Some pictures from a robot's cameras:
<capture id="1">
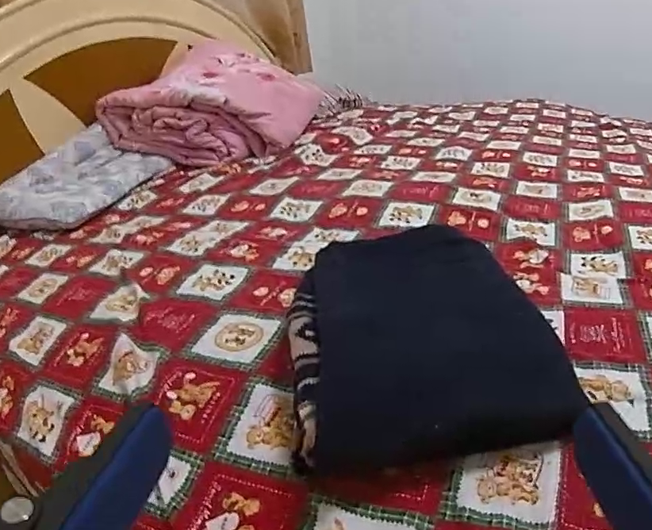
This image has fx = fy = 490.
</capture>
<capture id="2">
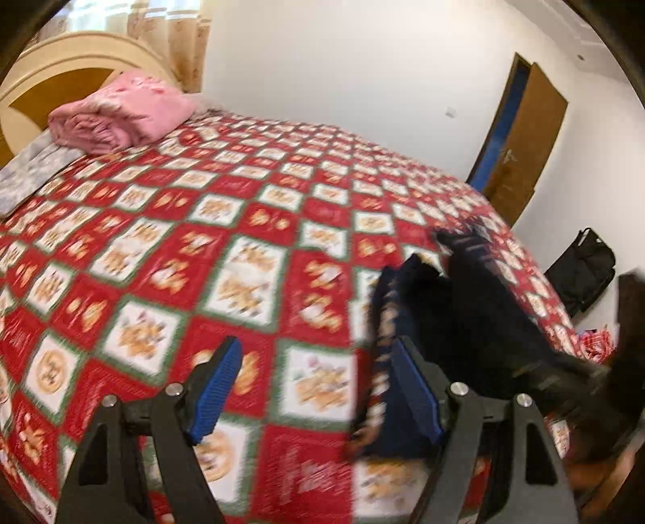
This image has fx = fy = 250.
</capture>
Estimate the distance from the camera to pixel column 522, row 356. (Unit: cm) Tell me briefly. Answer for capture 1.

Maybe 34.9 cm.

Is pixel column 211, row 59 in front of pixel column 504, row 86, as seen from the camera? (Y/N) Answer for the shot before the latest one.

Y

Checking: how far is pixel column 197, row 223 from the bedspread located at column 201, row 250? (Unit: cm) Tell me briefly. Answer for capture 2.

Straight line: 6.7 cm.

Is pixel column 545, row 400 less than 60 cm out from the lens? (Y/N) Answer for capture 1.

Y

